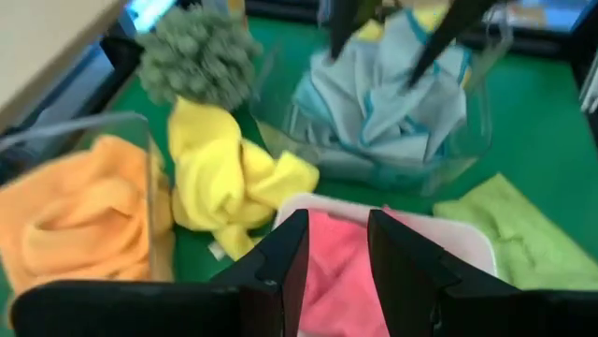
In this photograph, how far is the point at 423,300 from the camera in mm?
63

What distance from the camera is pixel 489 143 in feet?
1.372

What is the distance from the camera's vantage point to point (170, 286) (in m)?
0.036

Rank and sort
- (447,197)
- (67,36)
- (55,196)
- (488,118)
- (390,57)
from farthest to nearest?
(67,36) > (488,118) > (447,197) > (390,57) > (55,196)

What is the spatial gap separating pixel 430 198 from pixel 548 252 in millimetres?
133

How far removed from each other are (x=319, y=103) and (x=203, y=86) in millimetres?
141

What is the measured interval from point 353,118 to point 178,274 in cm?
26.3

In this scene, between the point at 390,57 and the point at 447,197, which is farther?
the point at 447,197

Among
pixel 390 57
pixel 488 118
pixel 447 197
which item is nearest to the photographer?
pixel 390 57

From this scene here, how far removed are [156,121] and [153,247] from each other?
0.255 meters

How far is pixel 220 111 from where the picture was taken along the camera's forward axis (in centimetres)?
37.0

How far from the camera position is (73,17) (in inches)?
22.37

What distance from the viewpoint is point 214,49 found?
362mm

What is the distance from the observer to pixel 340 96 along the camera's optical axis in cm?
34.8

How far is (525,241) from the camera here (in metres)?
0.326

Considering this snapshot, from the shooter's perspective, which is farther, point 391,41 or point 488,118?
point 488,118

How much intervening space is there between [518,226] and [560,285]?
2.68 inches

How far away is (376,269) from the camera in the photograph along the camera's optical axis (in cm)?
9.3

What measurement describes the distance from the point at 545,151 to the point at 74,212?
1.844ft

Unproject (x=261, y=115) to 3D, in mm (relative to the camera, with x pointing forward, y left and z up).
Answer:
(461, 62, 85)

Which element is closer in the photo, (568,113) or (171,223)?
(171,223)

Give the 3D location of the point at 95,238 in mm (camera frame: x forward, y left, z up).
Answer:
(257, 177, -57)

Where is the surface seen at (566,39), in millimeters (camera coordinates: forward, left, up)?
(511, -452, 225)
